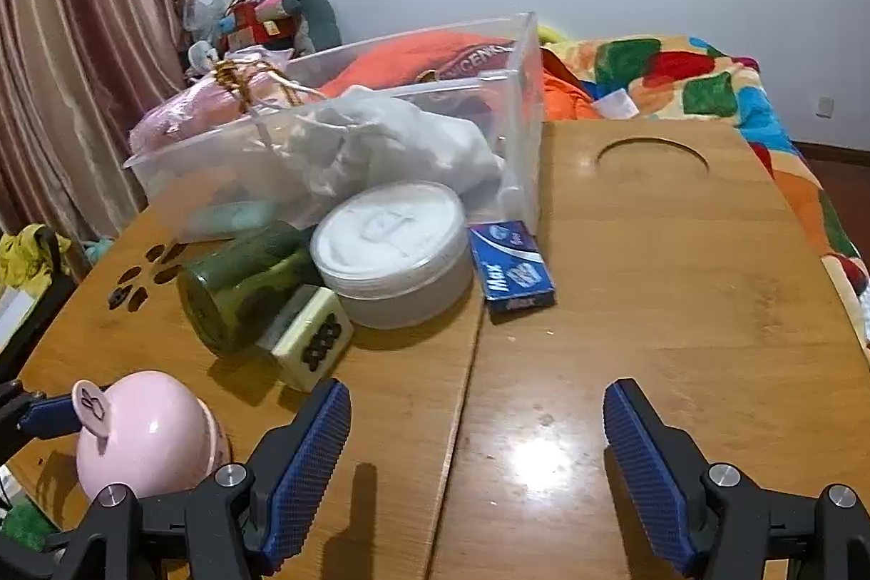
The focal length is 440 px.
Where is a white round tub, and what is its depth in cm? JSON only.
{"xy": [393, 252], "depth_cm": 16.2}
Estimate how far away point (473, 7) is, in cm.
157.8
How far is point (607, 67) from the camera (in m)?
0.852
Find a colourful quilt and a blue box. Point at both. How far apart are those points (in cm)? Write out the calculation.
Colourful quilt: pixel (689, 81), depth ≈ 65.1 cm
Blue box: pixel (510, 274), depth ≈ 17.6 cm
Offset in the image plane ≈ 49.7 cm
Depth offset = 65.1 - 17.6 = 47.5 cm
Total distance = √(offset in the image plane² + depth offset²) = √(49.7² + 47.5²) = 68.7 cm
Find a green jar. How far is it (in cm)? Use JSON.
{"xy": [239, 288], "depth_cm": 14.9}
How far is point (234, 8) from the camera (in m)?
1.463
